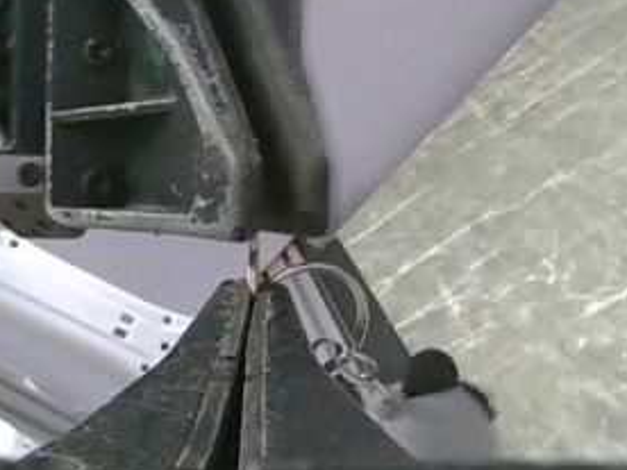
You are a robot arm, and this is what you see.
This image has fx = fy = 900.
- When you look at this picture and think about how far things are from the camera, which would you say is nearer, the spot at x=244, y=44 or the spot at x=360, y=185? Return JSON.
- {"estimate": "spot at x=244, y=44"}
- When you look at this picture and think about how far things are from the camera, which would you say is nearer, the spot at x=153, y=107 or the spot at x=7, y=37? Return JSON.
- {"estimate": "spot at x=153, y=107"}
- When you look at this picture and think about how far things are from the camera, which would you say is nearer, the spot at x=596, y=205 or the spot at x=216, y=348? Return JSON.
- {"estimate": "spot at x=216, y=348"}
- In the actual world, the spot at x=387, y=10 is how far from the spot at x=7, y=37? Report lengths in cm. Return JSON.
- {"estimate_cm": 59.7}
- Looking at this photo, what's the depth of the spot at x=387, y=10? Report lengths in cm. Return JSON.
- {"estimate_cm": 82.8}
